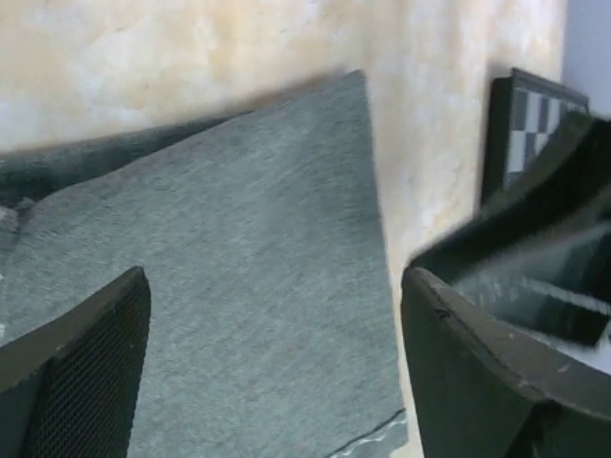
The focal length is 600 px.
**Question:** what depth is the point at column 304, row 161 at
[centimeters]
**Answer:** approximately 30.8 centimeters

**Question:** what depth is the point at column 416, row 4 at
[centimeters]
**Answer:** approximately 39.1 centimeters

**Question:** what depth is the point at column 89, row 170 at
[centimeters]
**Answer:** approximately 21.0 centimeters

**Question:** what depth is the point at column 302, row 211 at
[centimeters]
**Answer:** approximately 31.6 centimeters

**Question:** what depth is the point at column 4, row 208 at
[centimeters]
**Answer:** approximately 18.5 centimeters

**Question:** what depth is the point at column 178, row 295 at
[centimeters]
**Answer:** approximately 25.3 centimeters

